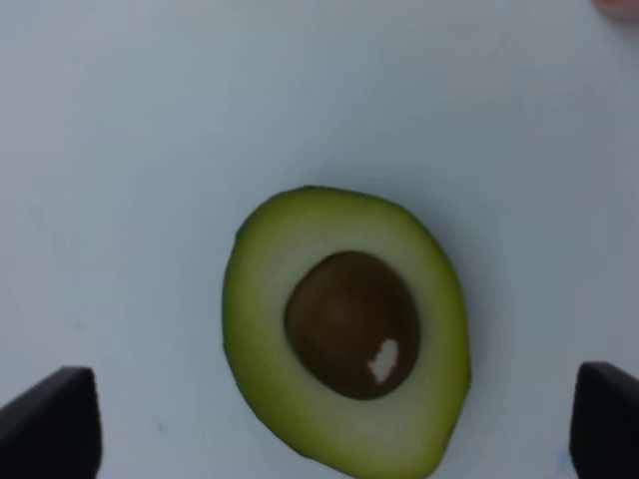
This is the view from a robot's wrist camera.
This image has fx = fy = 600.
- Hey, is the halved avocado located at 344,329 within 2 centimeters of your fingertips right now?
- No
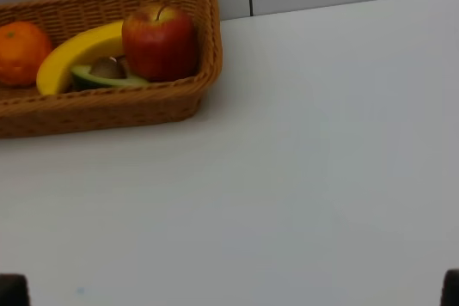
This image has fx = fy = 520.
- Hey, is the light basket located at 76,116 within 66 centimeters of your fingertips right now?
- Yes
